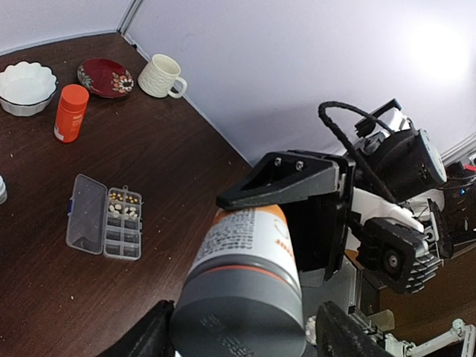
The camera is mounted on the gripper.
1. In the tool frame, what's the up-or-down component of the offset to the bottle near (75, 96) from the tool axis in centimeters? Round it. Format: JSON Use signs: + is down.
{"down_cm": -9}
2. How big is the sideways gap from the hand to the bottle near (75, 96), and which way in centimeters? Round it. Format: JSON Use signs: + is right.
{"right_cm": -29}
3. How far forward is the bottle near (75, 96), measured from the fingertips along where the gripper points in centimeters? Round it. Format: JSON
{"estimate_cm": 31}
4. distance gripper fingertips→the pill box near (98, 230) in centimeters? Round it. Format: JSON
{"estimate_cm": 37}
